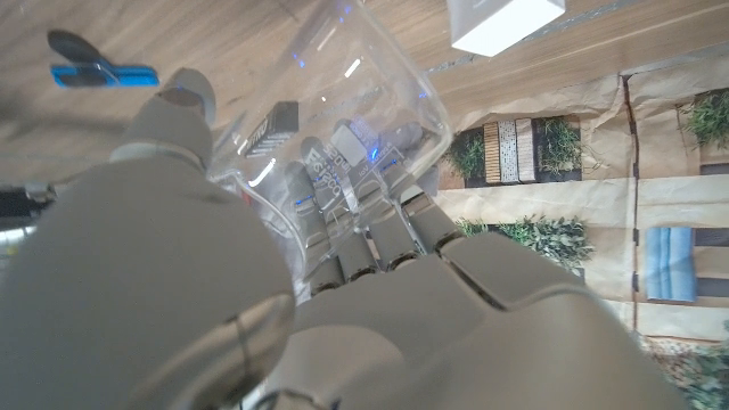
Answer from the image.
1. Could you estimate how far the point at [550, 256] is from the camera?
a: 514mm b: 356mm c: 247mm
a: 514mm
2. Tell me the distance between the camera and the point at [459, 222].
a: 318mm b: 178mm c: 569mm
c: 569mm
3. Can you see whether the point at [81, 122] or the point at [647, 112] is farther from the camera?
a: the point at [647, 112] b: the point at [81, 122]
a: the point at [647, 112]
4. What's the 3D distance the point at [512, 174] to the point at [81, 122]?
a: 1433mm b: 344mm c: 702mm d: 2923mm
c: 702mm
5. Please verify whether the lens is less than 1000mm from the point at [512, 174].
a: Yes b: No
a: Yes
